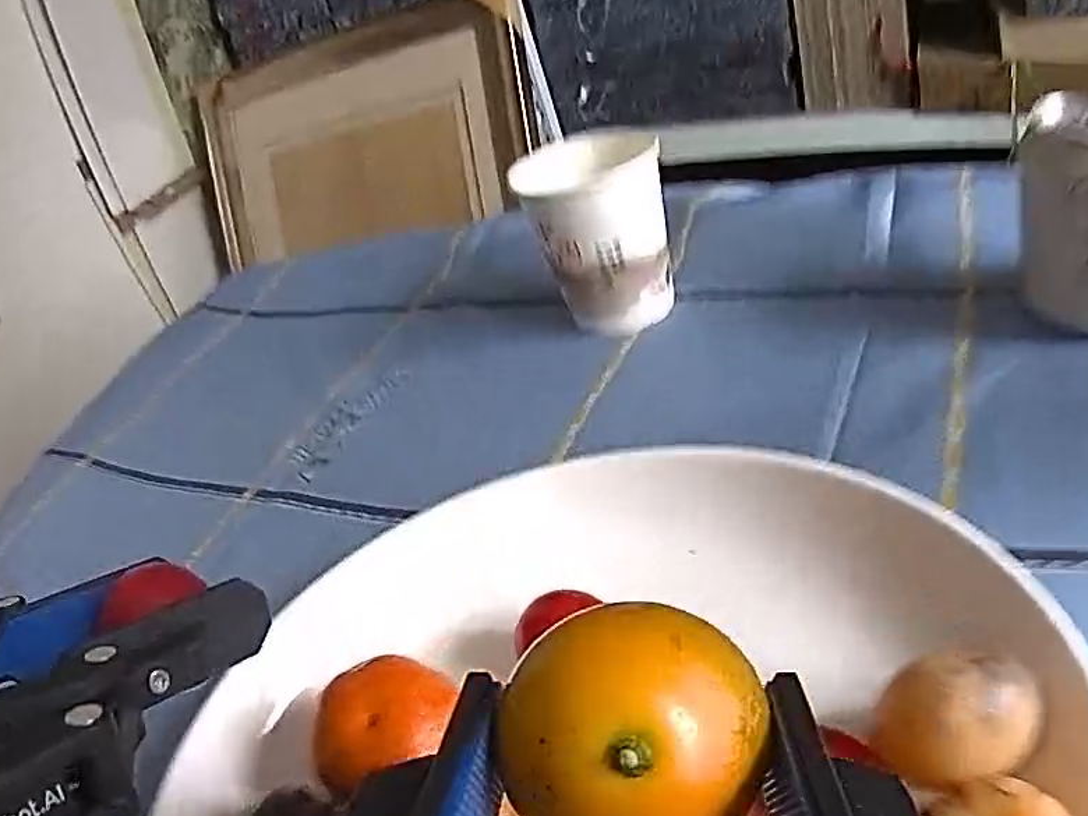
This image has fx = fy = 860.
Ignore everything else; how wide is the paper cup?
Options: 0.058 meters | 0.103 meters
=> 0.058 meters
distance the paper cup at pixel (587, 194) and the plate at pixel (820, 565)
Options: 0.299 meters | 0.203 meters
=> 0.203 meters
